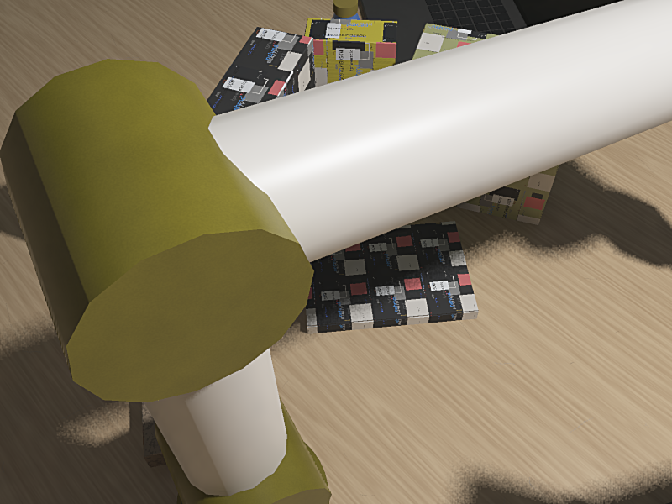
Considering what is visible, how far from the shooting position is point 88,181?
24.2 cm

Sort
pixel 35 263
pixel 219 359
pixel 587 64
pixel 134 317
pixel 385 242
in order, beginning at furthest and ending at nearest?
pixel 385 242
pixel 587 64
pixel 219 359
pixel 35 263
pixel 134 317

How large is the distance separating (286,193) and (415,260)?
480mm

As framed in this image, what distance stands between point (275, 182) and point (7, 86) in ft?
2.717

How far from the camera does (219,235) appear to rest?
228 millimetres

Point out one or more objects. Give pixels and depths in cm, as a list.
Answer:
- book (392, 281): 72.3 cm

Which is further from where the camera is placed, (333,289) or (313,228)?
(333,289)

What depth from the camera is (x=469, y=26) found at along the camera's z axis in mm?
992

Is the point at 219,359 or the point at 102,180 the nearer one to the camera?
the point at 102,180

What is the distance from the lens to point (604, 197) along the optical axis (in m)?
0.808

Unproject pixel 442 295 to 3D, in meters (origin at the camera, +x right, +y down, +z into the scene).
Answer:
(0.110, 0.045, 0.712)

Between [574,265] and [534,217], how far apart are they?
0.070 metres

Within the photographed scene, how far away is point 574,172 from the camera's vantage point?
2.733ft

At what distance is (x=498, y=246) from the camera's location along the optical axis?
767mm

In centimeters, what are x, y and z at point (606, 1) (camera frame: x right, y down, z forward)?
(31.9, -29.5, 80.6)

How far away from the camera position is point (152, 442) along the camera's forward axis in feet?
1.993

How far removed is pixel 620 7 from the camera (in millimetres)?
369

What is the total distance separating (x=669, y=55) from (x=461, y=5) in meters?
0.720
